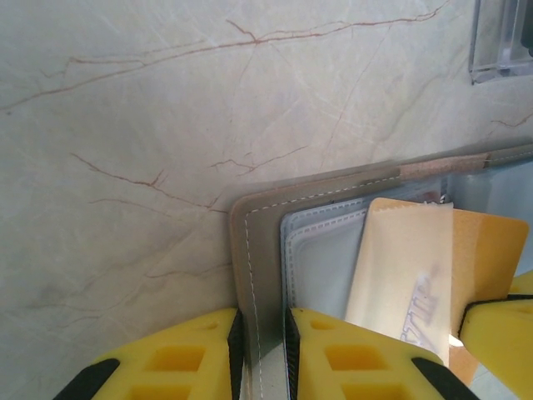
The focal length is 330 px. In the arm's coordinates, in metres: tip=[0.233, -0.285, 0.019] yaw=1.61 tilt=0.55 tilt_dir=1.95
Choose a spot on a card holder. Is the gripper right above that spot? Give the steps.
Card holder: pixel (256, 242)
Where the gripper would land: (264, 324)
Gap right in the picture ≈ -0.003 m
Gap up in the picture ≈ 0.026 m
Picture right, in the arm's axes = (cos(yaw), sin(yaw)) = (cos(1.61), sin(1.61)) = (-0.039, 0.999)
Picture up, in the arm's axes = (-sin(yaw), cos(yaw)) = (-0.999, -0.039)
Move = gap right × picture right + gap up × picture up = -0.003 × (-0.039, 0.999) + 0.026 × (-0.999, -0.039) = (-0.026, -0.004) m
New position = tip + move = (0.233, -0.285) + (-0.026, -0.004) = (0.207, -0.289) m
Distance to move = √((-0.026)² + (-0.004)²) = 0.026 m
Lined up (within 0.02 m)? 0.026 ≥ 0.02, so no
